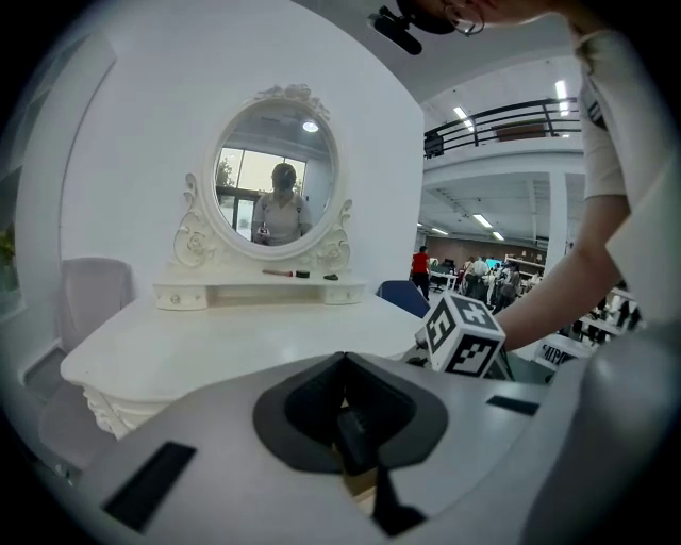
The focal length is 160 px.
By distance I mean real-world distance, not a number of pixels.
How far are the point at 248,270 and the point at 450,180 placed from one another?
3161mm

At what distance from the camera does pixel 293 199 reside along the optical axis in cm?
56.5

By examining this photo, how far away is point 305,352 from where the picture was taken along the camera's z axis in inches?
12.49

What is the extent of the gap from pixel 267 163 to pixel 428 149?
3.61 metres

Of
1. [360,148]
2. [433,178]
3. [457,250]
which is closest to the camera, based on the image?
[360,148]

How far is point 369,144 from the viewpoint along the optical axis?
0.62 metres

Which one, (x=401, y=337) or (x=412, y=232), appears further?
(x=412, y=232)

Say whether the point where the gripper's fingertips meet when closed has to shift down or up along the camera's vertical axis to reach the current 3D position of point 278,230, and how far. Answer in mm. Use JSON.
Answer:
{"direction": "up", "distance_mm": 209}

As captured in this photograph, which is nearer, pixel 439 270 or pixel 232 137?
pixel 232 137

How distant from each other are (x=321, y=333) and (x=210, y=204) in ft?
1.72

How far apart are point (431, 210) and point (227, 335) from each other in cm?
496.2

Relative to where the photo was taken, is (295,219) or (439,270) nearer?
(295,219)

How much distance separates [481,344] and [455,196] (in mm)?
4196

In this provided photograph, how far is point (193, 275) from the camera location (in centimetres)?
40.8

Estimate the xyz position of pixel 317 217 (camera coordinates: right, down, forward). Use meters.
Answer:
(-0.093, -0.217, 0.610)

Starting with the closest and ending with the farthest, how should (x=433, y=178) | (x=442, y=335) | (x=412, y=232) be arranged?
(x=442, y=335) < (x=412, y=232) < (x=433, y=178)

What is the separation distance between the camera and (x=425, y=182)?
8.582ft

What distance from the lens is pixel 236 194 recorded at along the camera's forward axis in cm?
46.6

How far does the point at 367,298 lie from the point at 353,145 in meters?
0.68

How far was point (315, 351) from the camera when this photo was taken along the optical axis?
0.33 metres

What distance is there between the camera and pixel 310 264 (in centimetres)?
62.1

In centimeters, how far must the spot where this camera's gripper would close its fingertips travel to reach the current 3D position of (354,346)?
27.9

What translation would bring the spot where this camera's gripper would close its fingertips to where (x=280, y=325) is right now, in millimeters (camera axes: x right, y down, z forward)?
(-171, 88, 296)

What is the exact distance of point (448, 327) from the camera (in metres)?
0.14

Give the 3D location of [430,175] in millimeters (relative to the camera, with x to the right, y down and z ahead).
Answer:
(1636, -1796, 2471)

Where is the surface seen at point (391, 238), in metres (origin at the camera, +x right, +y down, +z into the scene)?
(0.264, -0.179, 0.823)

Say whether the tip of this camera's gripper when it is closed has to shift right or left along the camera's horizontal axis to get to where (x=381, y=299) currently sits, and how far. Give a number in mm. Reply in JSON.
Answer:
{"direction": "right", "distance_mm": 174}
